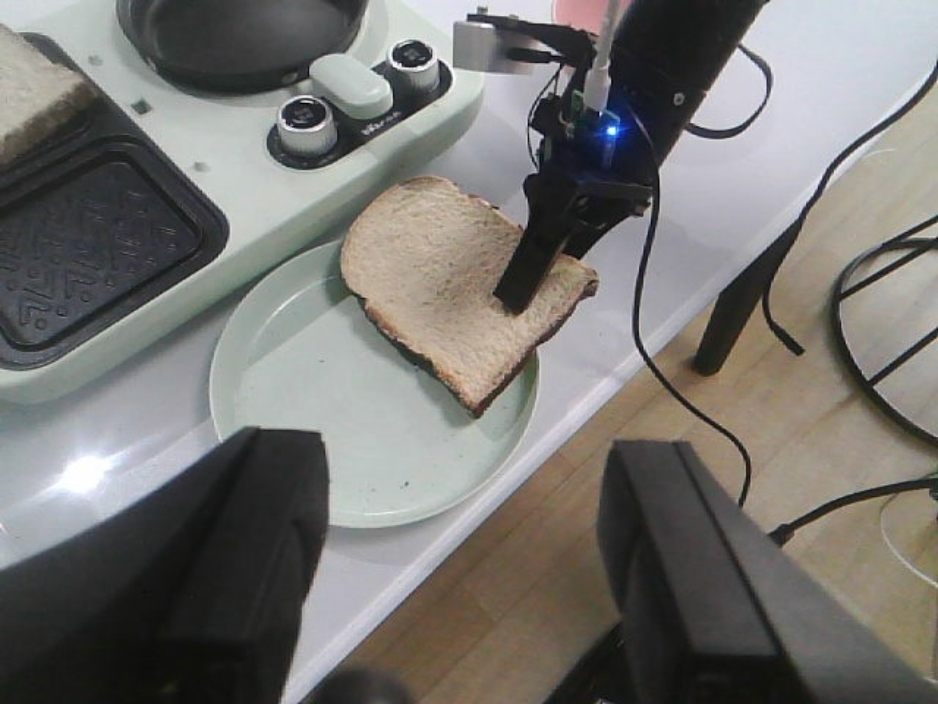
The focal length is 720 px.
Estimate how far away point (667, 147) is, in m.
0.351
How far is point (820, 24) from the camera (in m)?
0.611
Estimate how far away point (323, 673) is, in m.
0.347
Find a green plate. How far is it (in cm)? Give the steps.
Location: (301, 363)
Edges: (228, 323), (493, 474)
Span in the image = sqrt((493 - 228)**2 + (474 - 323)**2) = 305 px
True span ~ 17.5 cm
Distance from the camera = focal length * true span / span in the image = 720 * 17.5 / 305 = 41.3 cm
